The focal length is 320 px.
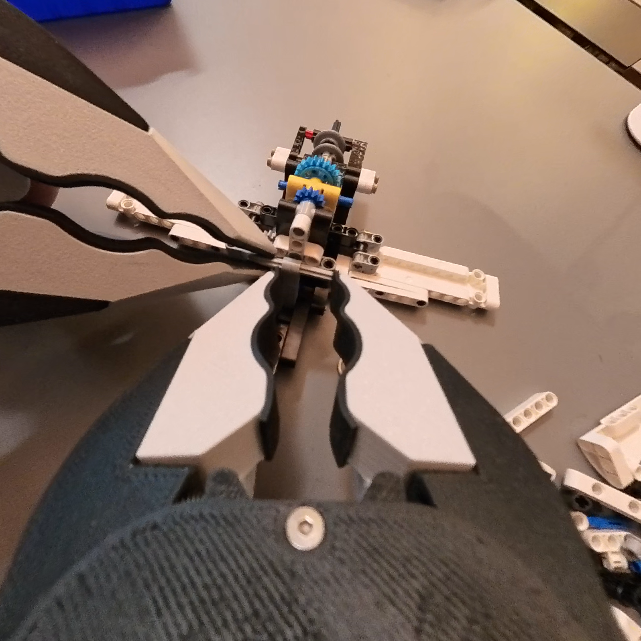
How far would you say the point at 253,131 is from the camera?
220 mm

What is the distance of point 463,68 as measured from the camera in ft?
0.87

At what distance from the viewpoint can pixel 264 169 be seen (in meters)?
0.21

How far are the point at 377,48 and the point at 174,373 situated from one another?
31.5 centimetres

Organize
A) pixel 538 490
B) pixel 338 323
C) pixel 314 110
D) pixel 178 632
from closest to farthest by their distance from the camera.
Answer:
1. pixel 178 632
2. pixel 538 490
3. pixel 338 323
4. pixel 314 110

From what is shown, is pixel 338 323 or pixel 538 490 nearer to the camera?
pixel 538 490

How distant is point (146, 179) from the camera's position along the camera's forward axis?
103mm

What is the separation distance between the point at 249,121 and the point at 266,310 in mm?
186

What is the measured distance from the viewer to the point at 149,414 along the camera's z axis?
2.81 inches

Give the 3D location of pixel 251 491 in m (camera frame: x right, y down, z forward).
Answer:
(-0.032, 0.077, 0.150)

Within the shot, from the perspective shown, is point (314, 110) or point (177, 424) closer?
point (177, 424)

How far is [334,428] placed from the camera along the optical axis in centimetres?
15.6

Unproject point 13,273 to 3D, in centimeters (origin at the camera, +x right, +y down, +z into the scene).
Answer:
(-9.5, -1.5, 9.4)

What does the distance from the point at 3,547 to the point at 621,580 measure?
0.888 feet

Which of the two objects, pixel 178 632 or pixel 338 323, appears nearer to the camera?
pixel 178 632

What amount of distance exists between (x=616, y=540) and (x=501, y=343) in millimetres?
100

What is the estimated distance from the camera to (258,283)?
0.12 m

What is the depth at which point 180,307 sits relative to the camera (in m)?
0.18

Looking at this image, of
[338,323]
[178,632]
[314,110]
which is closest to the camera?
[178,632]

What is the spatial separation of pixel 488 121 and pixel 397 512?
29.6 cm

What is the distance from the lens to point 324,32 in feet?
0.85

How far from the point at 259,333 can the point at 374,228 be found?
0.14 m

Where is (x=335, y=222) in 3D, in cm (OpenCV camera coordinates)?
(0.8, -5.4, 17.4)
